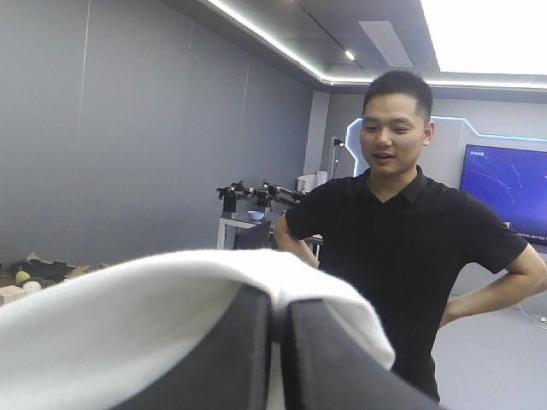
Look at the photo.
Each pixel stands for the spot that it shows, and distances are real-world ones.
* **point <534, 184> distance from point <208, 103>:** 3.9 m
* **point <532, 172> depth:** 5.0 m
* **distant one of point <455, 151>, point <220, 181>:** point <455, 151>
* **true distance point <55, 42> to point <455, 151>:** 4.8 m
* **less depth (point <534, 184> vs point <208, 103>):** point <208, 103>
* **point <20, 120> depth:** 2.3 m
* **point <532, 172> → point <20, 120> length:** 5.2 m
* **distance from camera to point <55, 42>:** 2.4 m
